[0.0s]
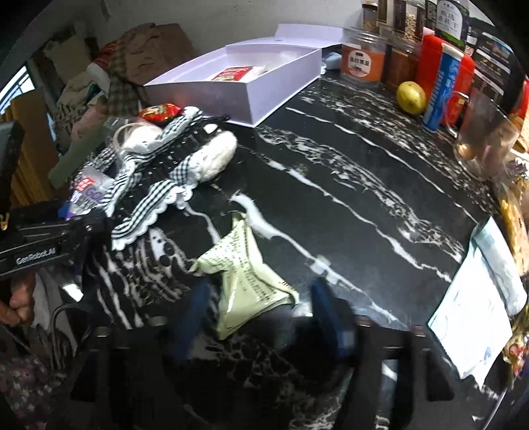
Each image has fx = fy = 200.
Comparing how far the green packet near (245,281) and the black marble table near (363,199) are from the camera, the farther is the black marble table.
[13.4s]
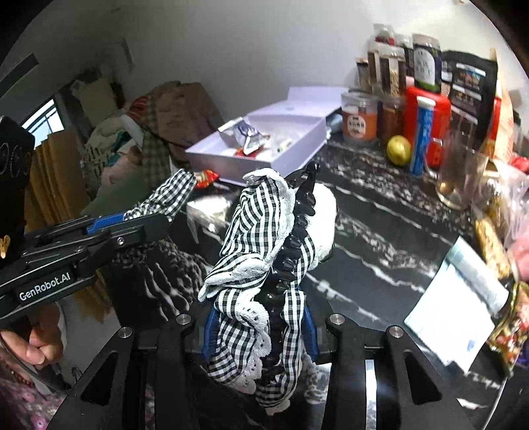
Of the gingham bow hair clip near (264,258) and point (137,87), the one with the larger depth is point (137,87).
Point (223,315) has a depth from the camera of 0.083 m.
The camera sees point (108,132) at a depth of 1.460 m.
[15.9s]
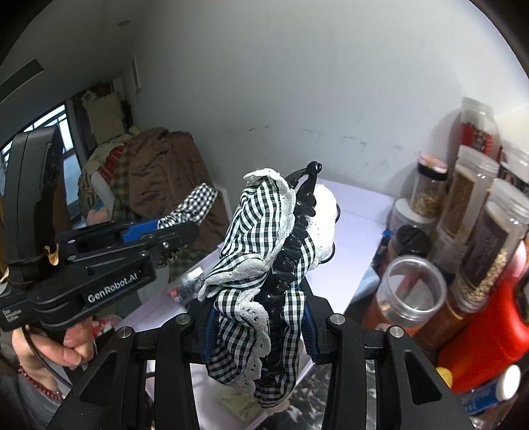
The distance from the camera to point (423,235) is 0.223 m.
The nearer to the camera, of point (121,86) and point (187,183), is point (187,183).
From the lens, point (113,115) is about 1.931 m away.
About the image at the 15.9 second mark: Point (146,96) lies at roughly 1.207 m from the camera.
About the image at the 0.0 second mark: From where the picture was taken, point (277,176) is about 0.174 m away.
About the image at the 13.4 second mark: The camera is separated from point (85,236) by 0.083 m.
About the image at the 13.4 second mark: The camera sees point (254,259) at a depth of 0.081 m.
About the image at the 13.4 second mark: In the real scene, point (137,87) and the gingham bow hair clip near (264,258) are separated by 2.424 m, point to point.
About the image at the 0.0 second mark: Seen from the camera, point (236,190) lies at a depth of 0.171 m.
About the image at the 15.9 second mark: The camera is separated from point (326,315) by 0.079 m.
